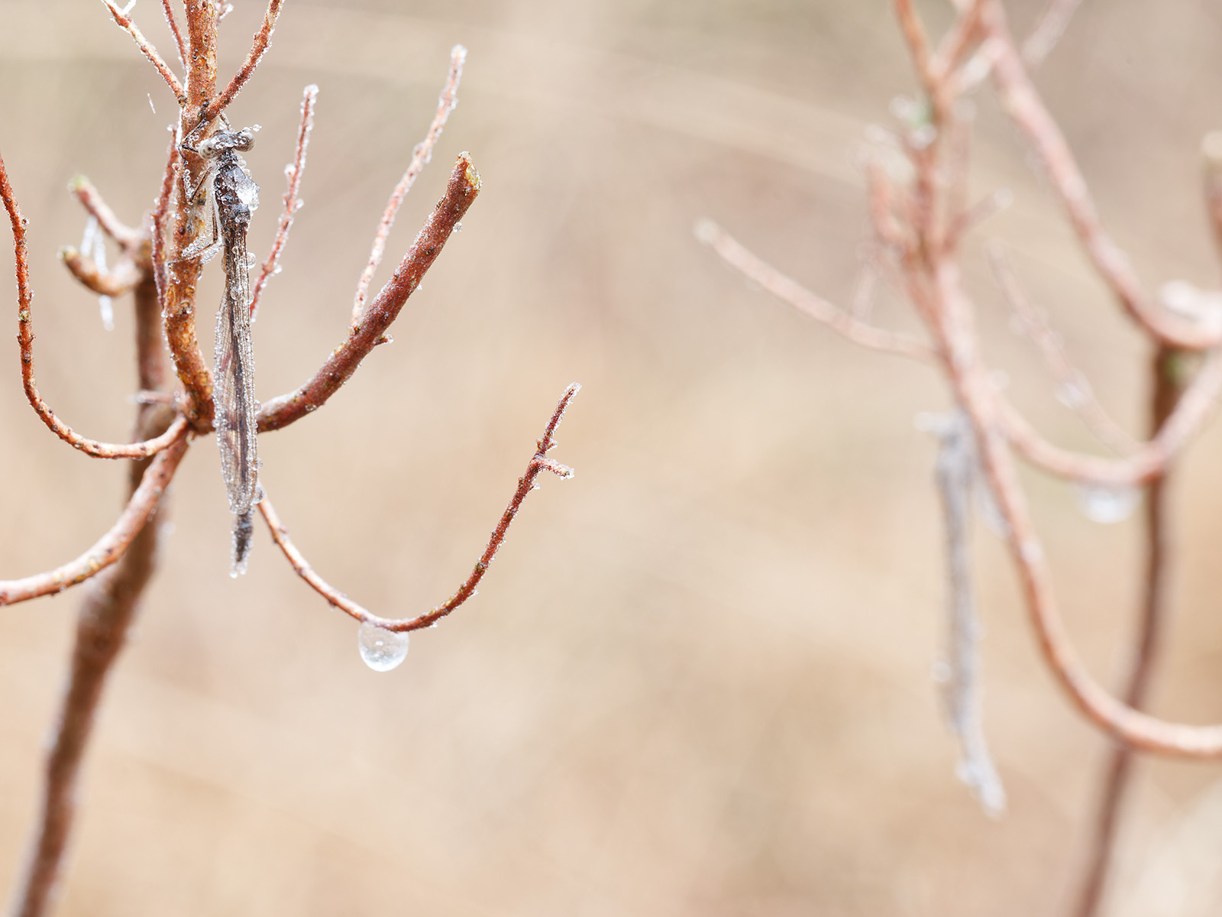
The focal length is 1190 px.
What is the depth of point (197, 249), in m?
0.094
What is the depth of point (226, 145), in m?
0.092
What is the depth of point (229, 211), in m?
0.094
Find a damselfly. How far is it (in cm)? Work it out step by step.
Position in the image: (235, 350)
Opposite edges: (220, 130), (242, 570)
Apparent span = √((242 - 220)² + (570 - 130)²) = 441 px
True span ≈ 3.6 cm
Depth = focal length × true span / apparent span = 1190 × 3.6 / 441 = 9.7 cm
